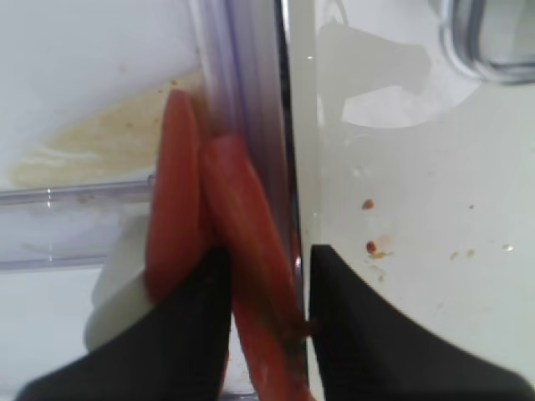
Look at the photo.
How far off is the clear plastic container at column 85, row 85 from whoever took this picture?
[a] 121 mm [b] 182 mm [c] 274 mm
a

